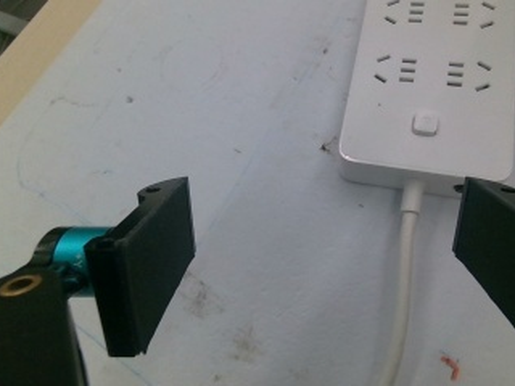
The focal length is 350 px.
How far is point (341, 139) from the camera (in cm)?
18.9
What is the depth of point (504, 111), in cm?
17.9
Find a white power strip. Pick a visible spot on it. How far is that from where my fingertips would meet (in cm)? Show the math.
Where the fingertips would meet: pixel (322, 216), depth ≈ 11.4 cm
White power strip: pixel (432, 108), depth ≈ 18.6 cm
Ahead = object depth - fingertip depth = 18.6 - 11.4 = 7.2 cm
Right of the fingertips ≈ 6.5 cm
Down from the fingertips ≈ -5.3 cm
Total distance = √(ahead² + right² + down²) = √(7.2² + 6.5² + (-5.3)²) = 11.1 cm
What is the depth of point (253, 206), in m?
0.22
